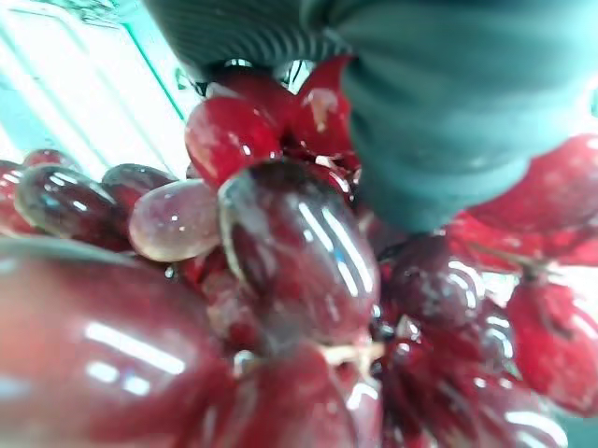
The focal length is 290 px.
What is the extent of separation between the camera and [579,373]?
6.7 cm

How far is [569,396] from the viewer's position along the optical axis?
6.8 centimetres

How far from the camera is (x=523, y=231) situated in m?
0.069

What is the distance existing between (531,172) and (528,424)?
55 mm

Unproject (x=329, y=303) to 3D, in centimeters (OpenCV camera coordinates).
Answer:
(0.5, 1.3, 6.0)

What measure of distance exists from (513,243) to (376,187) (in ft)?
0.127

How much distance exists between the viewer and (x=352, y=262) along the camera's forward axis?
0.198ft

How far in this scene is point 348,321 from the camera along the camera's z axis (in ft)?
0.203

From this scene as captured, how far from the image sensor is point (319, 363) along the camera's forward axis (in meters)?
0.062

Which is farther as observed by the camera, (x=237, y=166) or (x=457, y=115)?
(x=237, y=166)

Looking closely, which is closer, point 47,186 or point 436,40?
point 436,40

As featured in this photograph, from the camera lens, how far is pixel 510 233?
0.234 feet

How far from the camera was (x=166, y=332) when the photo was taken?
60mm

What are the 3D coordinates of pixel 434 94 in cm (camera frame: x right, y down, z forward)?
(2.0, -2.3, 4.5)

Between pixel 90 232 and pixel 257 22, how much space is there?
6.9 cm

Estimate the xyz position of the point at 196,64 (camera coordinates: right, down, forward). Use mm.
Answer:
(-29, -46, 77)

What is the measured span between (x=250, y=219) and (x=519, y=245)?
6.5cm

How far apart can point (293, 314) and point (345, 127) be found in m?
0.044

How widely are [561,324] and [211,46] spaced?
0.347 ft

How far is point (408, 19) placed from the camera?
42 millimetres

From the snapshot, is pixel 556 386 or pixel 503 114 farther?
pixel 556 386
